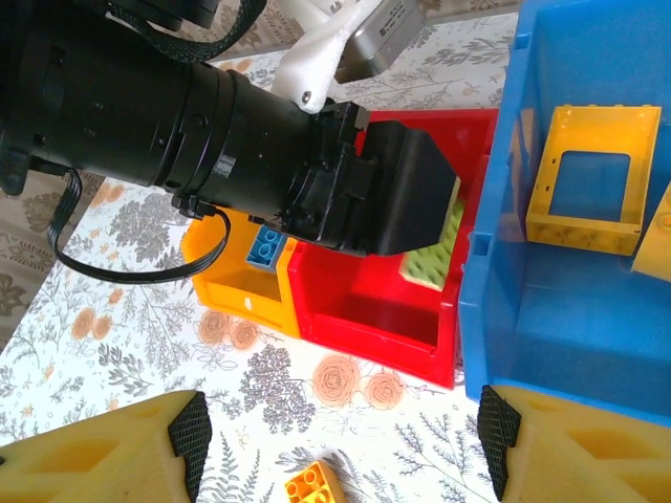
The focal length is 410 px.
<question>The blue bin at (558, 320) stays still: does the gripper need to go right to line up with it? Return JSON.</question>
<answer>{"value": true}</answer>
<question>Which side of the frame must the yellow bin at (234, 292) be shifted toward so it is in line with the gripper? Return JSON.</question>
<answer>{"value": "right"}</answer>
